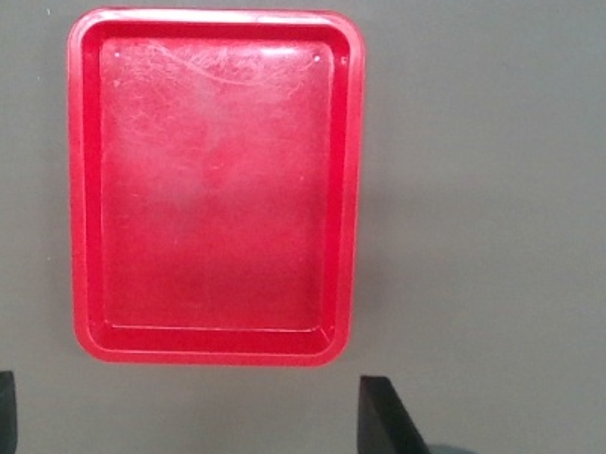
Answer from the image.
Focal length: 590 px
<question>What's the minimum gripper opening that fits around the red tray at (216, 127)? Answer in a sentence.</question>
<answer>Side to side, the width of the red tray at (216, 127) is about 26.5 cm.</answer>
